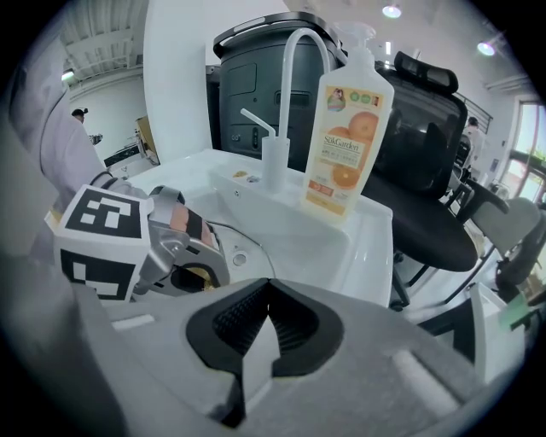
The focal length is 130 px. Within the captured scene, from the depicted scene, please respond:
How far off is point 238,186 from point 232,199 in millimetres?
53

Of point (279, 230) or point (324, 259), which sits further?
point (279, 230)

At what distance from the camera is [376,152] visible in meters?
0.128

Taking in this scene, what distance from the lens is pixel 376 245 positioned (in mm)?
167

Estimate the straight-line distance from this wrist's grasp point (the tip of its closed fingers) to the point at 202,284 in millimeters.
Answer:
117

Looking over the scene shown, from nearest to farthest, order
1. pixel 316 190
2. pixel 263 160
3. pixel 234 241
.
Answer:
pixel 316 190 < pixel 263 160 < pixel 234 241

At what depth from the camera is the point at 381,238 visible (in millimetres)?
174

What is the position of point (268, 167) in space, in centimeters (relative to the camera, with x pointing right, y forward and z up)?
(-0.6, 26.0, 9.9)

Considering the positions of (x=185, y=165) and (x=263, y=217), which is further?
(x=185, y=165)

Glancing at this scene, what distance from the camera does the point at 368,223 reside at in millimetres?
214

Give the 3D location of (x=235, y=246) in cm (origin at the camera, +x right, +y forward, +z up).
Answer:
(-10.5, 36.3, -9.0)

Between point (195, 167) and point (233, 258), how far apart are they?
1.218 ft

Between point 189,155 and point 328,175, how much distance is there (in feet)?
1.910

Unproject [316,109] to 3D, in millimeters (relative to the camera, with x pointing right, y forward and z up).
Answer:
(63, 143, 146)

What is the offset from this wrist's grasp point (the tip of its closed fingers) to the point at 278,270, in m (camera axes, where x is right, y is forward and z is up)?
(0.025, 0.199, -0.086)

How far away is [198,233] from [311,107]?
50.5cm

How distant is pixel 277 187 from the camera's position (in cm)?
28.3

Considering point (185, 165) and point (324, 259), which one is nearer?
point (324, 259)

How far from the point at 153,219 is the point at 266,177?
22.5 cm

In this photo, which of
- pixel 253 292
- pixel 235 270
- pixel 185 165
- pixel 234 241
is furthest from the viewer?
pixel 185 165

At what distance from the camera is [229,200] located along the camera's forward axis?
1.248 ft

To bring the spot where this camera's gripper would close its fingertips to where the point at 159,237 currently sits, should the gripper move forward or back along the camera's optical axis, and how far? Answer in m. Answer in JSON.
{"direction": "back", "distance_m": 0.021}

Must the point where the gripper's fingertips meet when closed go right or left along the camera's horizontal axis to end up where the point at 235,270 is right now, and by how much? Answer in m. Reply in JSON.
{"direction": "left", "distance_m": 0.086}

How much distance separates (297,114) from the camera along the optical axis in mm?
386

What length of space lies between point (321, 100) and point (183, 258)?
0.254 m

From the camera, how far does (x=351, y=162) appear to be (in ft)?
0.500

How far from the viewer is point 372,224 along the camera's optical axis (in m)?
0.208
